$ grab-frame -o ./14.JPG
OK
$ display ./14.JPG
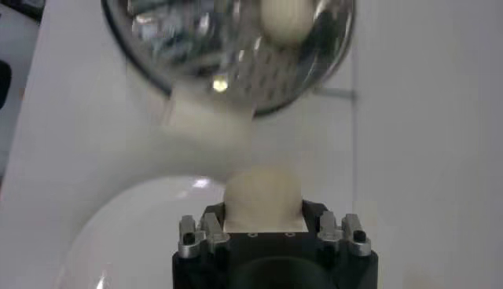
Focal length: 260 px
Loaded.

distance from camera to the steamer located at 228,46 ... 35 centimeters
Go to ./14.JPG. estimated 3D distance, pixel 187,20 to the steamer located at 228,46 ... 6 centimeters
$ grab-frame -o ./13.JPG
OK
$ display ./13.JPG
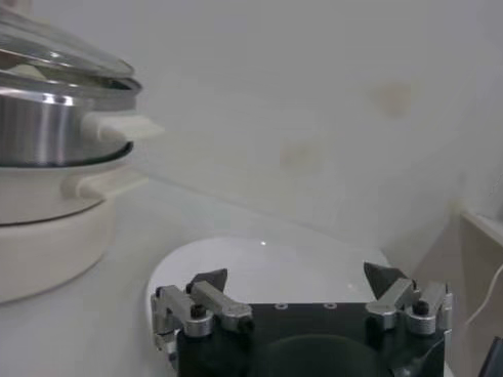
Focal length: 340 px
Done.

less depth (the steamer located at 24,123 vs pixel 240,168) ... the steamer located at 24,123
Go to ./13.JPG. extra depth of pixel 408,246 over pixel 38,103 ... 46 centimeters
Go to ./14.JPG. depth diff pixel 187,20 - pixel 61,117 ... -5 centimeters
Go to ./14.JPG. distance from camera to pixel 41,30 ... 40 centimeters
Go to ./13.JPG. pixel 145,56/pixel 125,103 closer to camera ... pixel 125,103
